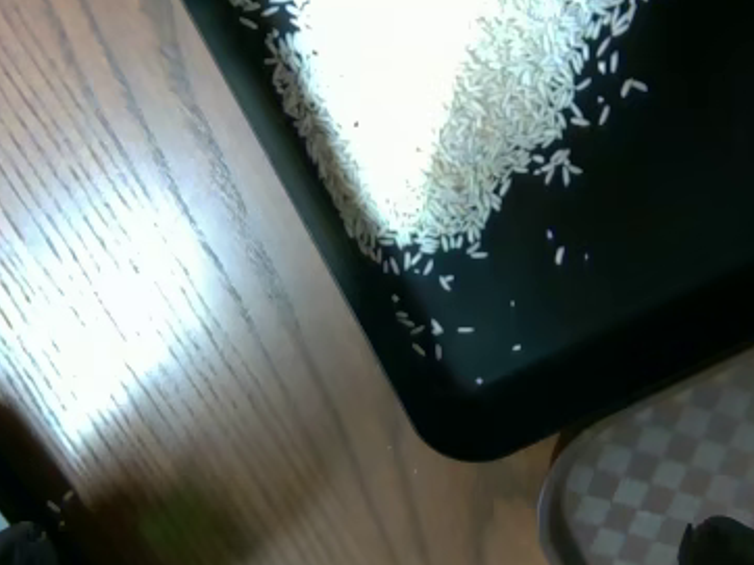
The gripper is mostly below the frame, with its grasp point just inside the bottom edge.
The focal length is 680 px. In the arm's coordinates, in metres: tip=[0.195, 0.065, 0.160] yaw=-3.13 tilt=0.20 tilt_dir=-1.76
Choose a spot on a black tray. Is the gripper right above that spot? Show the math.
Black tray: pixel (746, 209)
Going straight down, the gripper lands at: (346, 305)
Error right in the picture ≈ 0.149 m
Error up in the picture ≈ 0.034 m
Picture right, in the arm's axes = (cos(yaw), sin(yaw)) = (cos(-3.13), sin(-3.13)) = (-1.000, -0.012)
Picture up, in the arm's axes = (-sin(yaw), cos(yaw)) = (0.012, -1.000)
Move = error right × picture right + error up × picture up = 0.149 × (-1.000, -0.012) + 0.034 × (0.012, -1.000) = (-0.149, -0.036) m
Target = tip + move = (0.195, 0.065) + (-0.149, -0.036) = (0.046, 0.029) m
Distance to move = √((-0.149)² + (-0.036)²) = 0.153 m
Lined up (within 0.02 m)? 0.153 ≥ 0.02, so no
